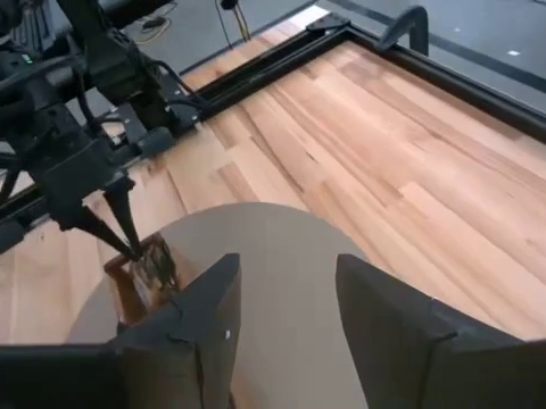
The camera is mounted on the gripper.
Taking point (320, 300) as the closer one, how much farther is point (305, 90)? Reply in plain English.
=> Just about 23.7 cm.
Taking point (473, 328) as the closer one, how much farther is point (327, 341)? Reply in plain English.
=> Just about 28.3 cm.
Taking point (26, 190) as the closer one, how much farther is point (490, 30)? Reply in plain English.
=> Just about 133.5 cm.
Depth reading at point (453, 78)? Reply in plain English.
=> The depth is 50.2 cm.
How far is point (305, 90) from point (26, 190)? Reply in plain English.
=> My estimate is 51.9 cm.
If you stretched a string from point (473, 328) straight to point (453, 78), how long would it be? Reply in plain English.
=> I get 52.0 cm.
